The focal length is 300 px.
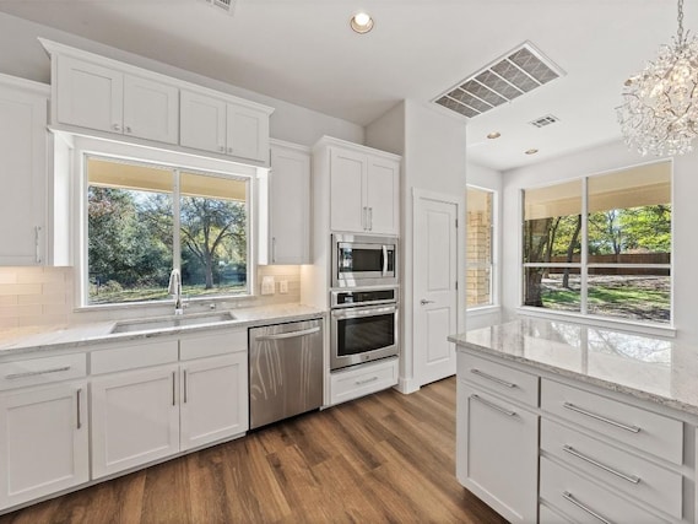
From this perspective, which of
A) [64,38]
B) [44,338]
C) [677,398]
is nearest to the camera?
[677,398]

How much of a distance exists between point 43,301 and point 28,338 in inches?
17.5

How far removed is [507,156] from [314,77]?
3357mm

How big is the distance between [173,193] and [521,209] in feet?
17.2

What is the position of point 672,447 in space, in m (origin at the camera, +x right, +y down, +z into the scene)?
(1.10, 0.63, 0.97)

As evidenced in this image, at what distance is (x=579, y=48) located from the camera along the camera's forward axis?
226 centimetres

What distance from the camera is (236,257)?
308cm

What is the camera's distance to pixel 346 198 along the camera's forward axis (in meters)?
2.96

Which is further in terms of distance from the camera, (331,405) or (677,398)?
(331,405)

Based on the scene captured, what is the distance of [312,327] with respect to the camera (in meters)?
2.72

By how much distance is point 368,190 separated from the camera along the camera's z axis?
3.08 metres

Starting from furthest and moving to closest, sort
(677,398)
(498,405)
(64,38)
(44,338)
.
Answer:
(64,38)
(44,338)
(498,405)
(677,398)

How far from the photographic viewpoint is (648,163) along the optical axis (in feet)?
12.3

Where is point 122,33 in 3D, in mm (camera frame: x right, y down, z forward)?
(-1688, -1707, 2340)

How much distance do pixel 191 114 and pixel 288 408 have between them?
250 cm

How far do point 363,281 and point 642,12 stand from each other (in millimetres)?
2818

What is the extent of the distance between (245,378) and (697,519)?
7.97 feet

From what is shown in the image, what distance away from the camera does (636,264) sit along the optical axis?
12.8ft

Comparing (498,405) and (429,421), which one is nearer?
(498,405)

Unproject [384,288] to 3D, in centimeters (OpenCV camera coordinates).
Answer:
(38, 28, 313)

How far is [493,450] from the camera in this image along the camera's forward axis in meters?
1.54

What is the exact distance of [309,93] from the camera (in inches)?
122

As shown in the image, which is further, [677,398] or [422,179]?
[422,179]
